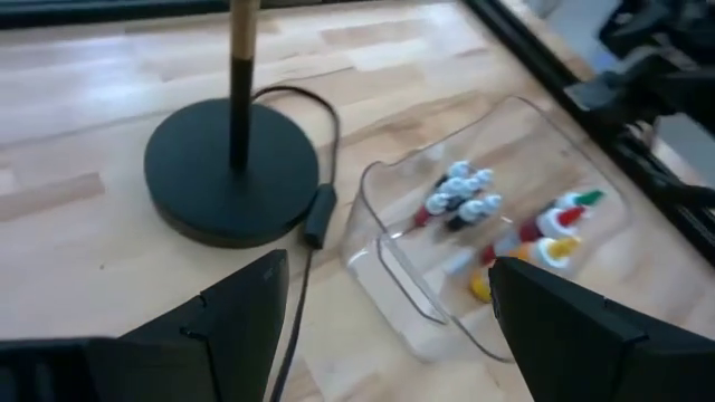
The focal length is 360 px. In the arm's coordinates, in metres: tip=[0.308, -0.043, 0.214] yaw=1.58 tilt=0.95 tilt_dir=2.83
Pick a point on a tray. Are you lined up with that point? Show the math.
Tray: pixel (384, 223)
Where the gripper would land if lowered straight down: (264, 359)
Error right in the image: about 0.105 m
Error up in the image: about 0.135 m
Image right, in the arm's axes = (cos(yaw), sin(yaw)) = (cos(1.58), sin(1.58)) = (-0.009, 1.000)
Image up, in the arm's axes = (-sin(yaw), cos(yaw)) = (-1.000, -0.009)
Move = error right * image right + error up * image up = 0.105 * (-0.009, 1.000) + 0.135 * (-1.000, -0.009) = (-0.136, 0.104) m
New position = tip + move = (0.308, -0.043) + (-0.136, 0.104) = (0.172, 0.061) m
Distance to move = sqrt((-0.136)^2 + 0.104^2) = 0.171 m
Lined up (within 0.02 m)? 0.171 >= 0.02, so no
